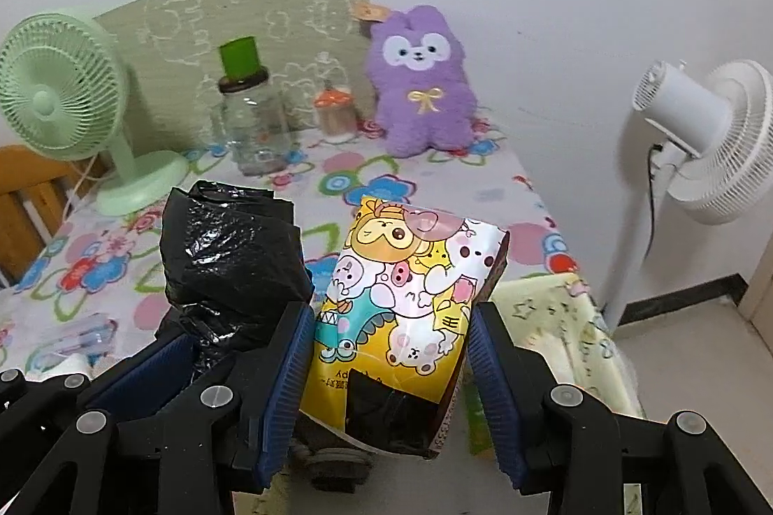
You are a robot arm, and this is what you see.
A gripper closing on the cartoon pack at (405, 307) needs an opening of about 4.1 centimetres.
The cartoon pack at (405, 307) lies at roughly 11.7 centimetres from the camera.
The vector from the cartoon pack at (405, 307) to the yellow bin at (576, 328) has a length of 14.3 centimetres.
